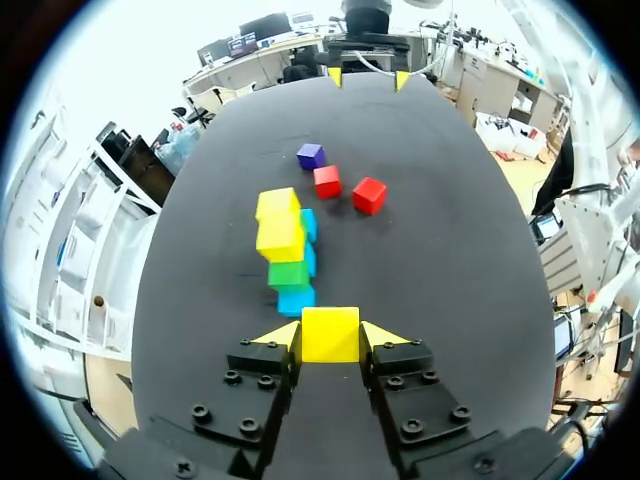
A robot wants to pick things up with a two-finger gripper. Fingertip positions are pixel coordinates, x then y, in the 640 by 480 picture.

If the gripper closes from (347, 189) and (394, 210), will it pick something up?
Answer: Yes

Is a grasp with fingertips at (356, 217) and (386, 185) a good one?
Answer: Yes

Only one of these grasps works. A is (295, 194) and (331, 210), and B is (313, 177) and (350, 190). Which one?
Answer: B

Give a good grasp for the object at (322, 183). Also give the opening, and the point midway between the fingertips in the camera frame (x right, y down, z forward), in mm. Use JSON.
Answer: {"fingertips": [[310, 189], [347, 183]], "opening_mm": 53, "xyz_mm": [-1, -81, 287]}

